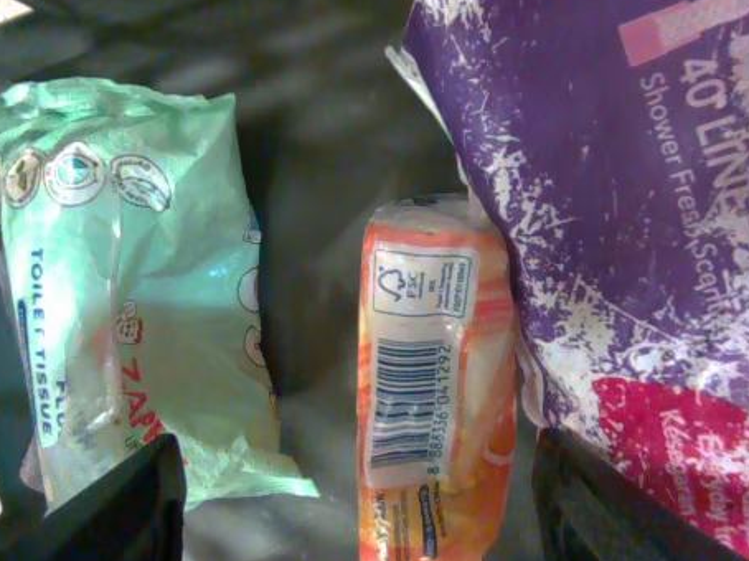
Prompt: Looking down the gripper's axis, how far ahead of the tips is the teal wrapper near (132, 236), in centimeters? Number only.
Response: 4.0

Prompt: Determine if the teal wrapper is positioned left of the end effector. Reply YES or NO.
Response: YES.

Prompt: Please tell me if, in the camera image, the end effector must shift up or down to be aimed at the teal wrapper.
Response: up

